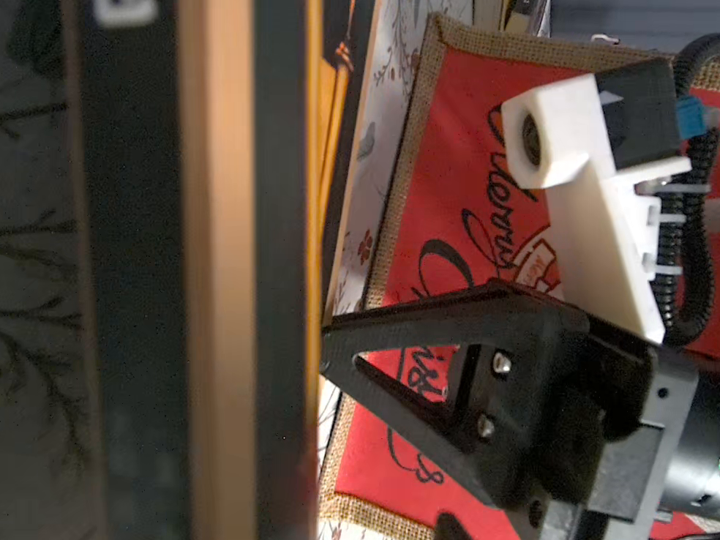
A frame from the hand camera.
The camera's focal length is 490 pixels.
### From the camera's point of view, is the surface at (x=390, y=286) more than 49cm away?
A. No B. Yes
A.

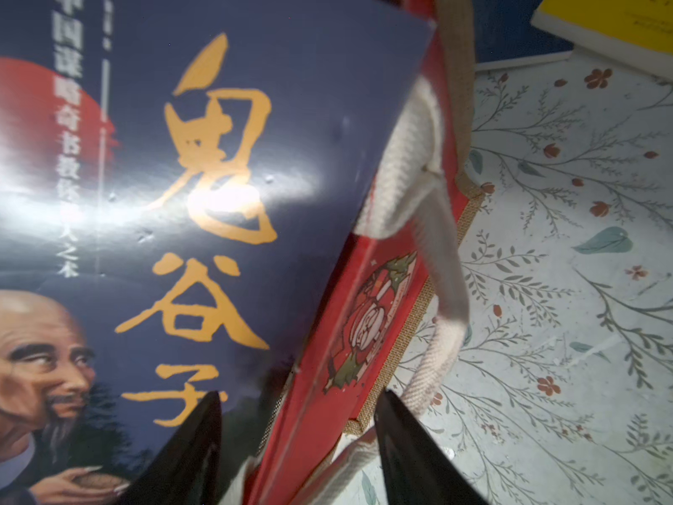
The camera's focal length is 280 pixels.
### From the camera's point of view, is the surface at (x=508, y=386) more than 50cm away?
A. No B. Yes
A.

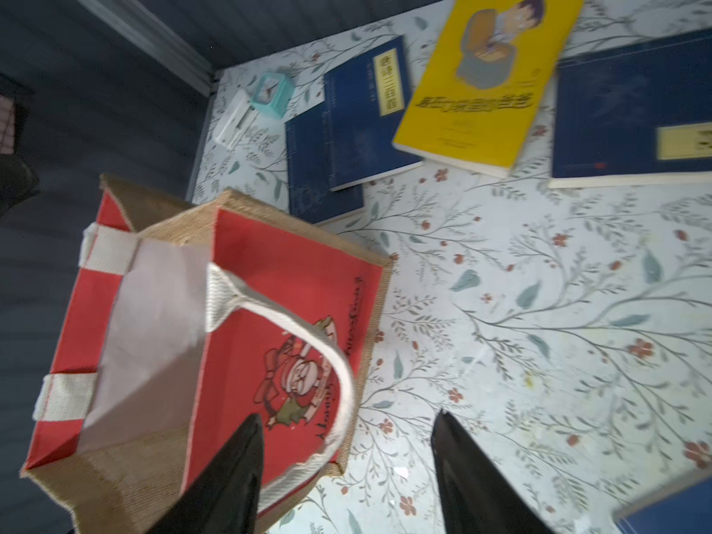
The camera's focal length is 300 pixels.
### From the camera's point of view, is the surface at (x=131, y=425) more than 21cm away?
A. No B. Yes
B.

